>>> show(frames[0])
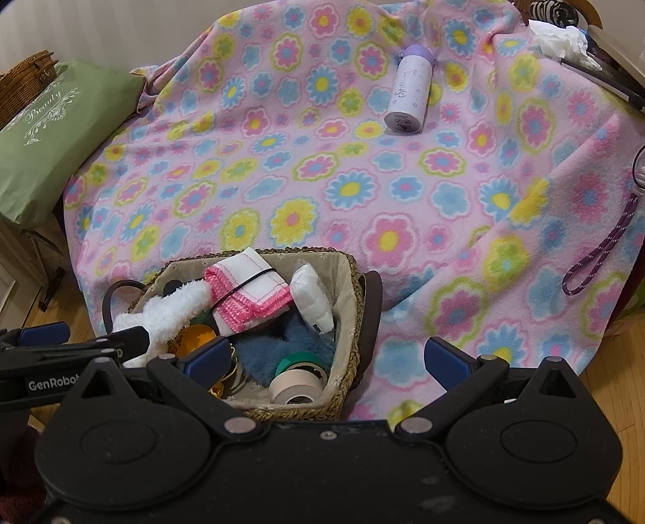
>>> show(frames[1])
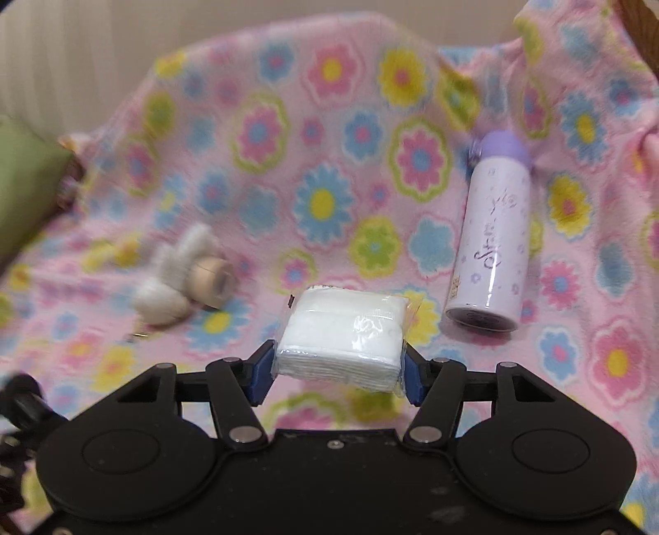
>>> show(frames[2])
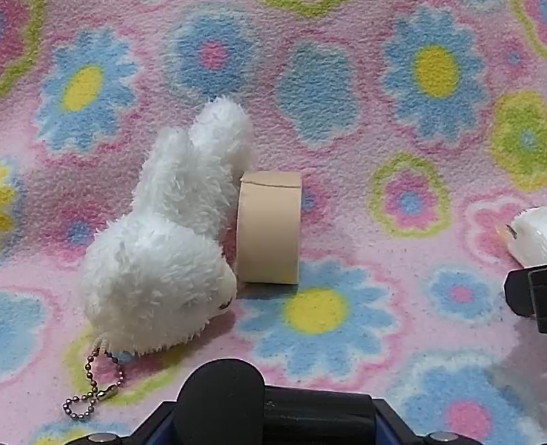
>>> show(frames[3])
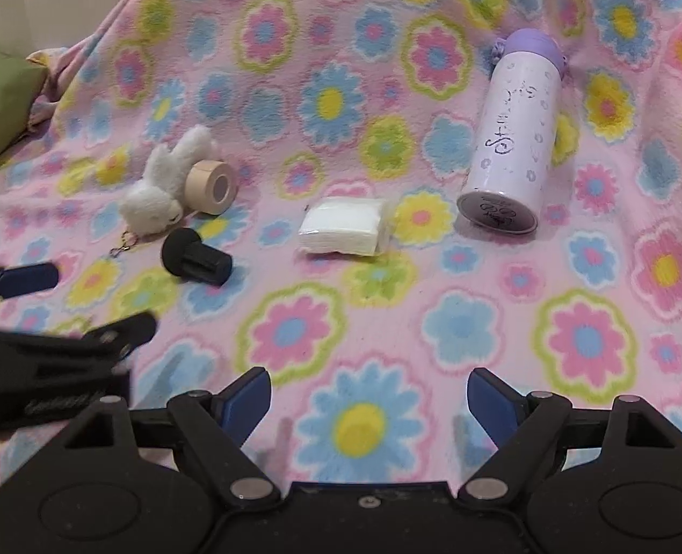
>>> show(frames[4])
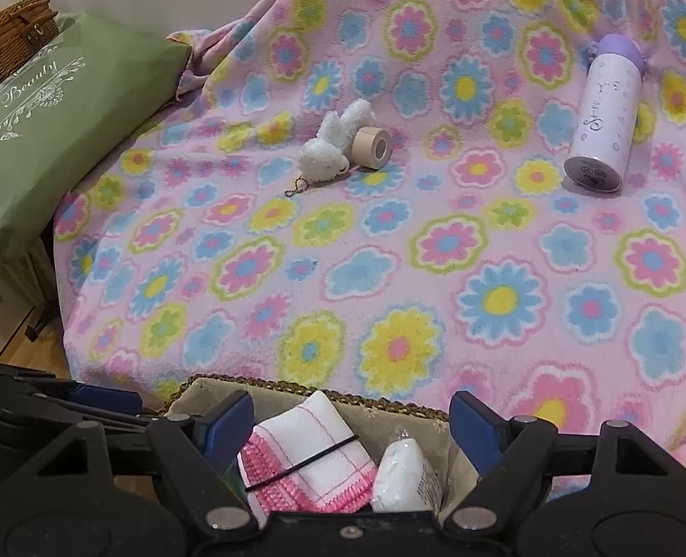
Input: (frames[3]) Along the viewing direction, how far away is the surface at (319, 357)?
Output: That's 8.9 inches.
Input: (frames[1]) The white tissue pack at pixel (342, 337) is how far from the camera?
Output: Estimated at 4.8 inches.
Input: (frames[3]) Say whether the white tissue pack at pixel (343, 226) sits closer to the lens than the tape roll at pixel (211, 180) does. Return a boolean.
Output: True
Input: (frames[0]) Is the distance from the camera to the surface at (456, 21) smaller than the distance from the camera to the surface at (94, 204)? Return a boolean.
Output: True
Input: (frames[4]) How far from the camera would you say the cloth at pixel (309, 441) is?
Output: I'd say 9.4 inches.
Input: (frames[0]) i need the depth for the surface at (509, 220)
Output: I'd say 9.9 inches.
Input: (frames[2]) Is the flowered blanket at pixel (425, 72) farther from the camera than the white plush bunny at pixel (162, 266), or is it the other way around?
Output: Probably the flowered blanket.
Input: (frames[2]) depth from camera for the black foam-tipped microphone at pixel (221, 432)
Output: The black foam-tipped microphone at pixel (221, 432) sits about 4.8 inches away.
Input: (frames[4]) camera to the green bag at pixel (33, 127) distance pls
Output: 17.5 inches or so.
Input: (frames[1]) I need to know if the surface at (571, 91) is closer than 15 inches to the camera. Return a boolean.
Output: True
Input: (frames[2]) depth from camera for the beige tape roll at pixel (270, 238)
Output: About 8.0 inches.
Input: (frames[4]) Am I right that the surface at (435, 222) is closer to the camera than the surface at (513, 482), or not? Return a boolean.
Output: False
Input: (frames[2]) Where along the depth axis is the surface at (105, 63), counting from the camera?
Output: Maybe 9.9 inches.
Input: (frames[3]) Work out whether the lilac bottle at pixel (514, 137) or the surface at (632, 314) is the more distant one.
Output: I think the lilac bottle at pixel (514, 137).
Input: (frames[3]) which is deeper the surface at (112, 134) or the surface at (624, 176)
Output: The surface at (112, 134) is further away.
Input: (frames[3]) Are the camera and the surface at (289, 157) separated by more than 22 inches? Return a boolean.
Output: False
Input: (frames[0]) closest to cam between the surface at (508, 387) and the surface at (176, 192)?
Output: Should be the surface at (508, 387).
